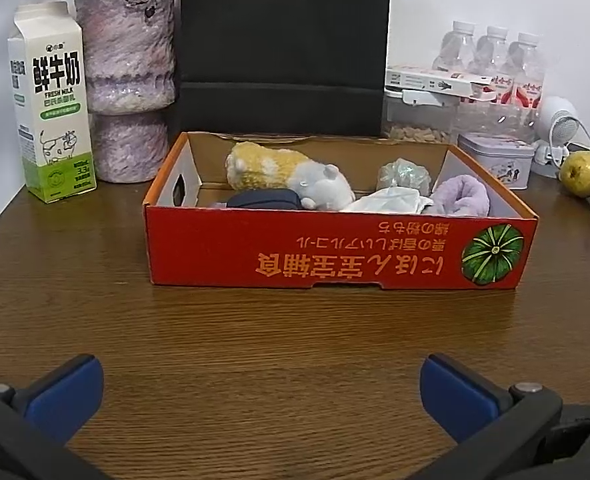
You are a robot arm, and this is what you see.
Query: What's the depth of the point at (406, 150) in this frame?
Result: approximately 587mm
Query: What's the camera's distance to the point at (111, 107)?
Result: approximately 539mm
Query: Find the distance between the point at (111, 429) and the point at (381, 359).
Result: approximately 182mm
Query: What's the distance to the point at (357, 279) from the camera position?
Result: approximately 403mm
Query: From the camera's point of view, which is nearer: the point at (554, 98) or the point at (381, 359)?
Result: the point at (381, 359)
